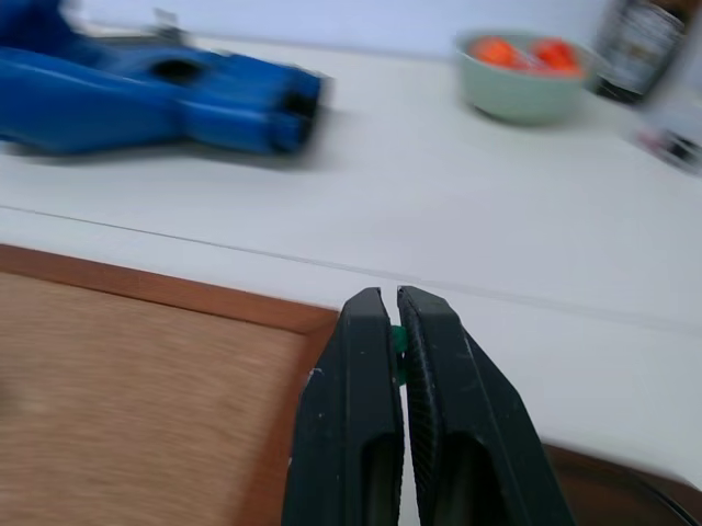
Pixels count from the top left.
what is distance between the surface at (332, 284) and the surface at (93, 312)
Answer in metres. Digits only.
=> 0.13
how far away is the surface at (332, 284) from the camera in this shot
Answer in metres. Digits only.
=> 0.26
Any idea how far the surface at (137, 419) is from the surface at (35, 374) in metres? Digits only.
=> 0.06
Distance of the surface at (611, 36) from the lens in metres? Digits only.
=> 0.47
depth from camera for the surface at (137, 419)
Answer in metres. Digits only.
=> 0.18
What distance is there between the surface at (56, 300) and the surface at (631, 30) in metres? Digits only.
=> 0.58
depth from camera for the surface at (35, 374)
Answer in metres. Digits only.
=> 0.19
